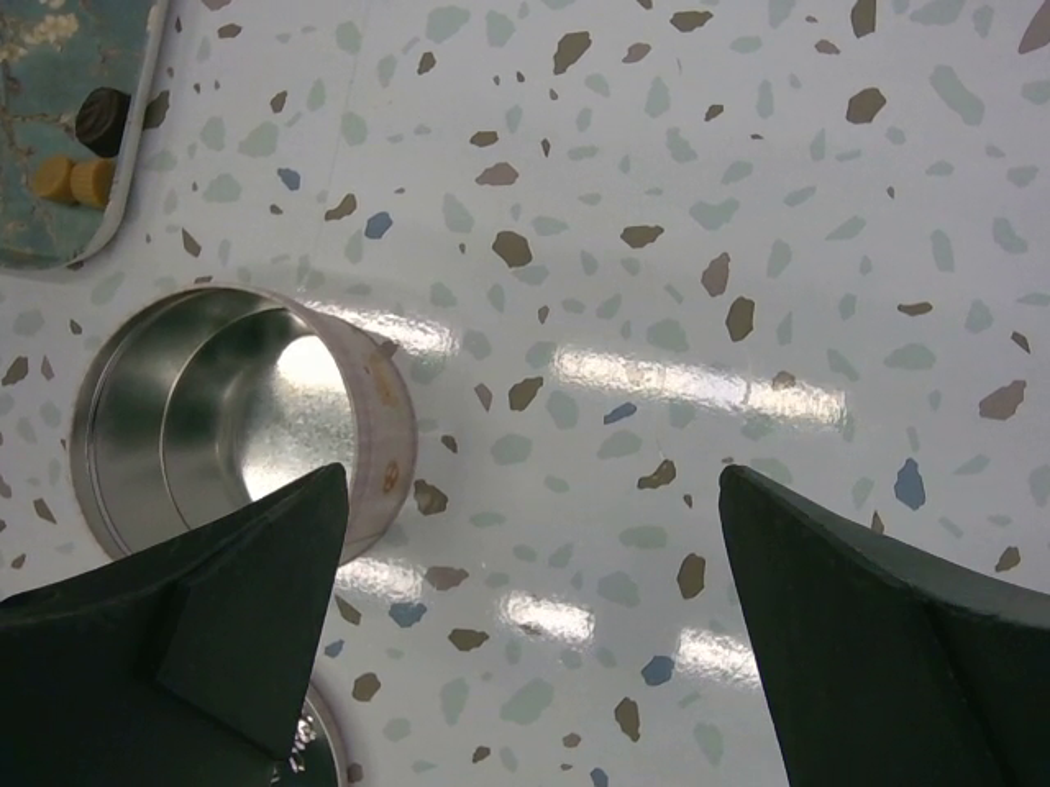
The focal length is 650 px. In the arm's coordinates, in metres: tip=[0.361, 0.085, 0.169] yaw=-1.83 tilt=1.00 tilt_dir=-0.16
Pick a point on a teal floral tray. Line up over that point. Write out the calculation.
Teal floral tray: pixel (63, 48)
Where the gripper would land: (591, 479)
Error right in the image: about -0.288 m
Error up in the image: about 0.238 m
Image right, in the arm's axes = (cos(yaw), sin(yaw)) = (cos(-1.83), sin(-1.83)) = (-0.256, -0.967)
Image up, in the arm's axes = (-sin(yaw), cos(yaw)) = (0.967, -0.256)
Move = error right * image right + error up * image up = -0.288 * (-0.256, -0.967) + 0.238 * (0.967, -0.256) = (0.304, 0.218) m
Goal = tip + move = (0.361, 0.085) + (0.304, 0.218) = (0.665, 0.303) m
Length of the move = sqrt(0.304^2 + 0.218^2) = 0.374 m
Lined up to begin with (within 0.02 m)? 0.374 >= 0.02, so no
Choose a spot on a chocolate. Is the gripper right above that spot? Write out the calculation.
Chocolate: pixel (104, 110)
Where the gripper would land: (591, 479)
Error right in the image: about -0.248 m
Error up in the image: about 0.192 m
Image right, in the arm's axes = (cos(yaw), sin(yaw)) = (cos(-1.83), sin(-1.83)) = (-0.256, -0.967)
Image up, in the arm's axes = (-sin(yaw), cos(yaw)) = (0.967, -0.256)
Move = error right * image right + error up * image up = -0.248 * (-0.256, -0.967) + 0.192 * (0.967, -0.256) = (0.249, 0.191) m
Goal = tip + move = (0.361, 0.085) + (0.249, 0.191) = (0.610, 0.276) m
Length of the move = sqrt(0.249^2 + 0.191^2) = 0.314 m
Lined up (within 0.02 m)? 0.314 >= 0.02, so no
